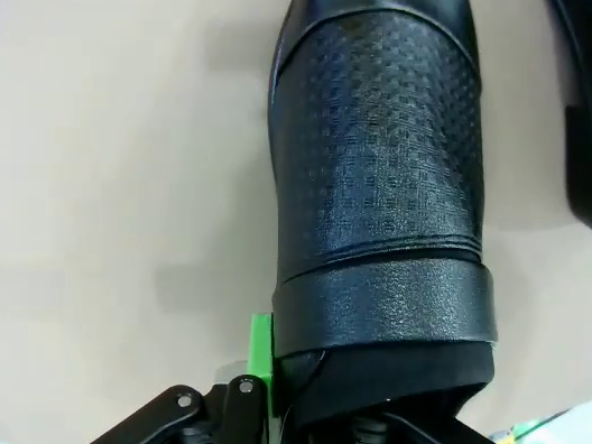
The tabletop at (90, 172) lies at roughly 6.7 in from the camera.
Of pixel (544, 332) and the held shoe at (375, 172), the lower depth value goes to the held shoe at (375, 172).
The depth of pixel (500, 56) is 6.7 in.
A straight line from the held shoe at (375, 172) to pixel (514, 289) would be 6.3 in long.
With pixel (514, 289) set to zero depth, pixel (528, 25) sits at -2.0 in.
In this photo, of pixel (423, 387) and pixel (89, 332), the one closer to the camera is pixel (423, 387).
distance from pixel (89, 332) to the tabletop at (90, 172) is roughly 3.6 in
